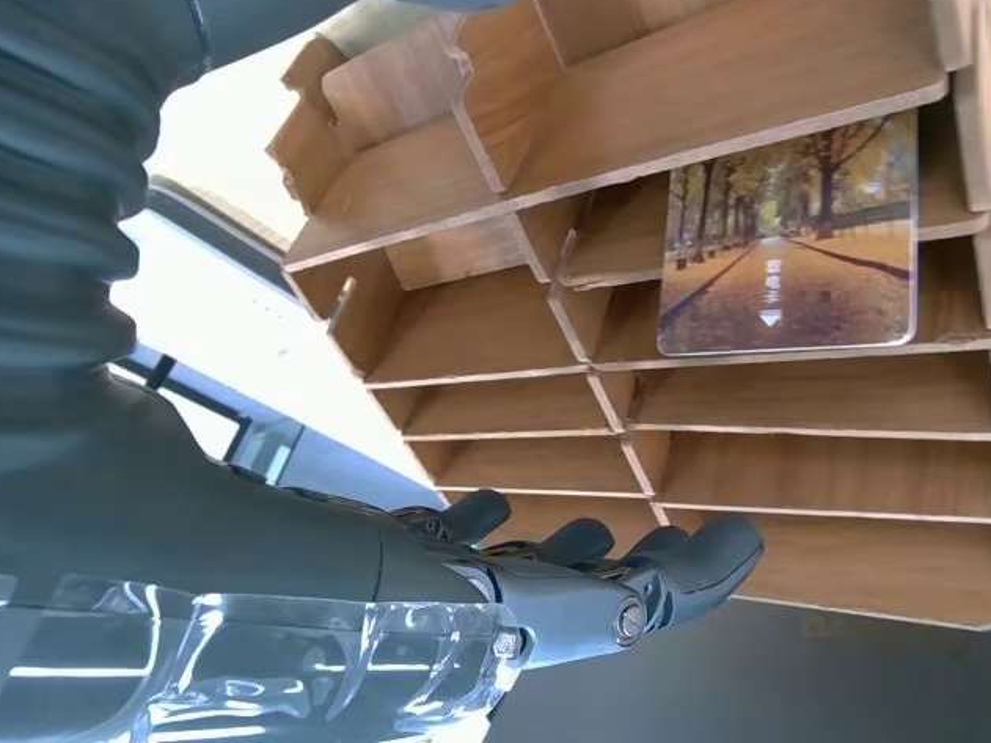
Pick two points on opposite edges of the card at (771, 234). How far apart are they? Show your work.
Real span ≈ 5.6 cm
Opposite edges: (666, 239), (914, 228)
Apparent span = √((914 − 666)² + (239 − 228)²) = 248 px
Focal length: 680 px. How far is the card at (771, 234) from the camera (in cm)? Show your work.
Distance = focal length × real span / apparent span = 680 × 5.6 / 248 = 15.4 cm
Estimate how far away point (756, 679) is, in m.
0.291
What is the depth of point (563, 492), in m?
0.240
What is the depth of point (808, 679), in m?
0.279
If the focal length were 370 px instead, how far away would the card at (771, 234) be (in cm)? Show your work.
Distance = focal length × real span / apparent span = 370 × 5.6 / 248 = 8.4 cm
